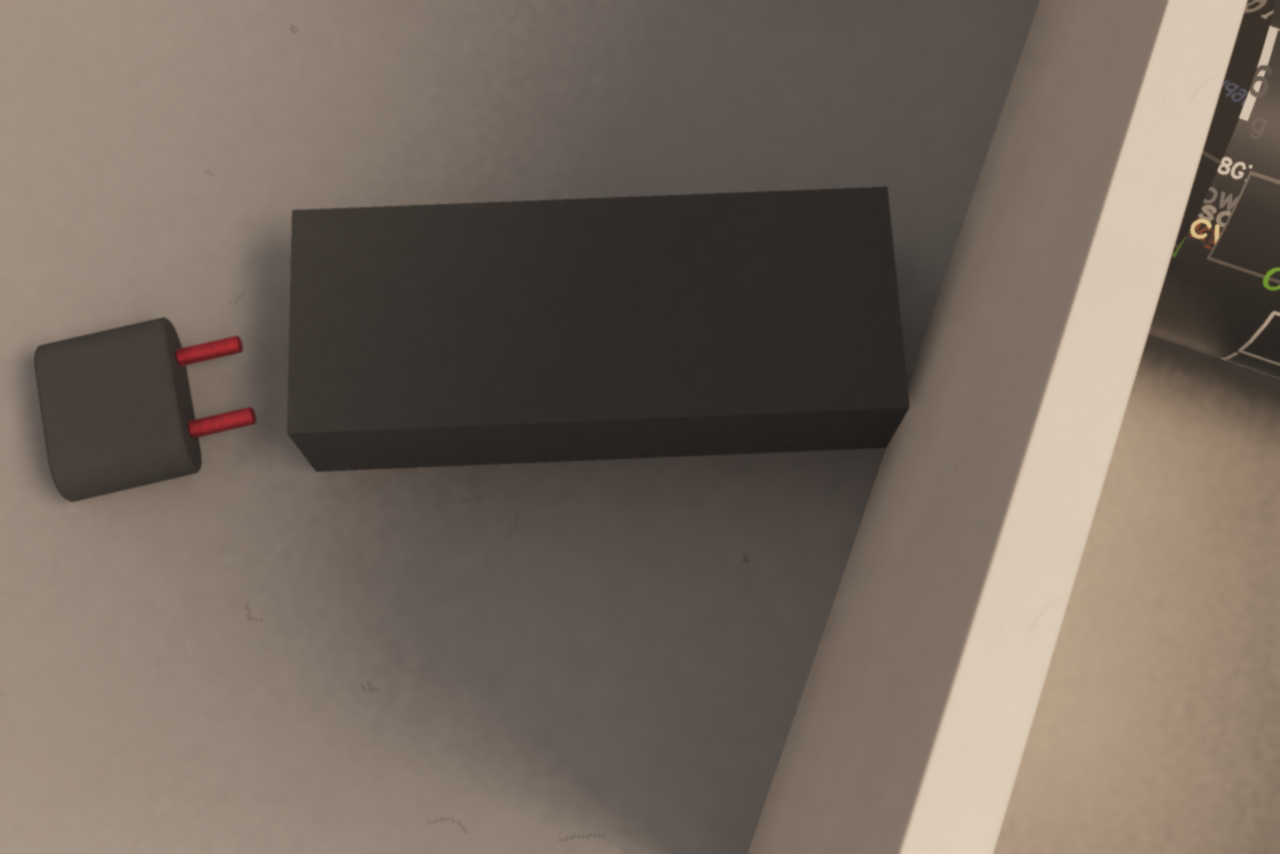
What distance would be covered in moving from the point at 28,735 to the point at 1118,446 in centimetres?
27.0

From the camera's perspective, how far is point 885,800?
16.3 centimetres

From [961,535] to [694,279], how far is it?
0.187 meters

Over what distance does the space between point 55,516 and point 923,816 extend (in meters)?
0.288

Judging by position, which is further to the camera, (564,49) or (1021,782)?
(564,49)

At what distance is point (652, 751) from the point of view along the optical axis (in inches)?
14.17

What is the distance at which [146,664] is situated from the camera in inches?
14.38

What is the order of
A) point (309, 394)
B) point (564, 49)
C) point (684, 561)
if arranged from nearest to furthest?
point (309, 394) → point (684, 561) → point (564, 49)

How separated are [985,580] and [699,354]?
0.679ft

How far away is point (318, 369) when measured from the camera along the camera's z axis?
351 millimetres

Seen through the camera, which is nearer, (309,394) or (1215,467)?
(309,394)

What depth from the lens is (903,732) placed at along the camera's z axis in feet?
0.552

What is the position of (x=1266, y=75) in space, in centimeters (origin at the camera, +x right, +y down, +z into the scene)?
(12.6, -7.1, 31.0)

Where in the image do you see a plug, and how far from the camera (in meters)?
[125, 408], 0.365 meters

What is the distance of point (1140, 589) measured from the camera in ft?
1.209

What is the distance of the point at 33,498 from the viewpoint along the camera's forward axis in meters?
0.377

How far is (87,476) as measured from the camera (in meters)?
0.362

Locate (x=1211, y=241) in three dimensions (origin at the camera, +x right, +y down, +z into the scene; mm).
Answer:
(118, -38, 319)
